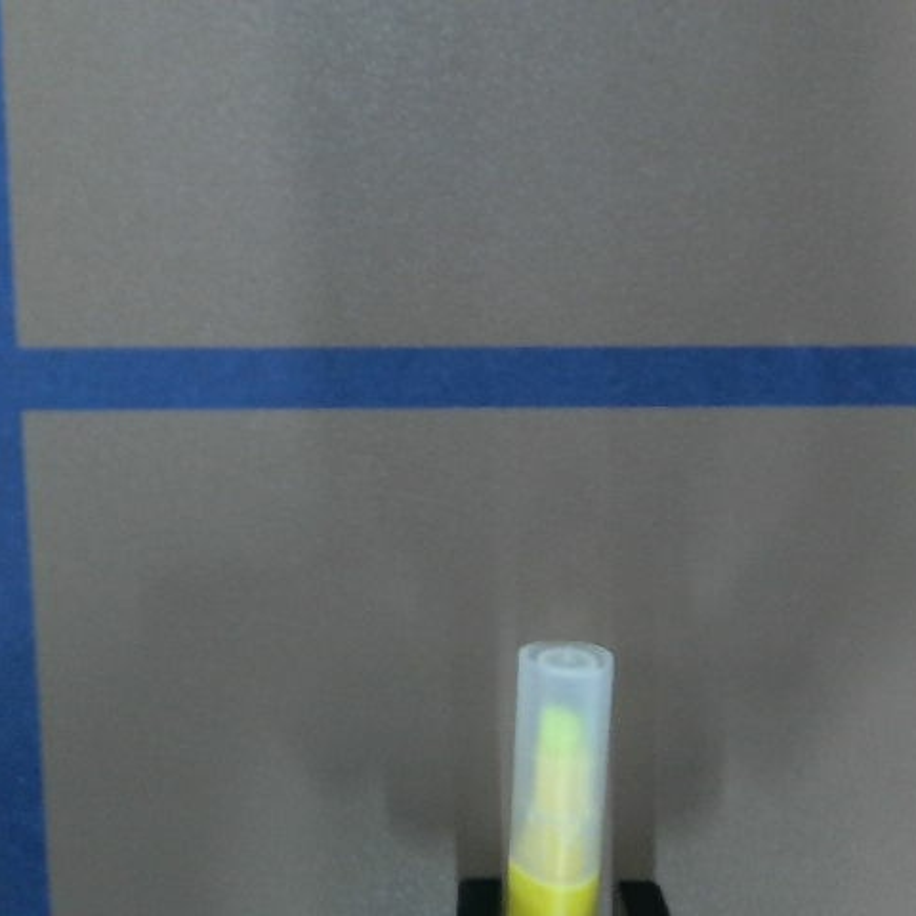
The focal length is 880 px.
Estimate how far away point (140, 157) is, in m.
0.139
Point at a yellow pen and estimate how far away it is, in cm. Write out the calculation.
Position in the image: (563, 716)
Edges: (514, 777), (605, 782)
Size in pixels = √((605 - 514)² + (782 - 777)²) = 91 px
Real size ≈ 1.5 cm
Depth = focal length · real size / size in pixels = 880 · 1.5 / 91 = 14.5 cm
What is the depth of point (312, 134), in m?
0.140
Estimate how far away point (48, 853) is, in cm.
15.2
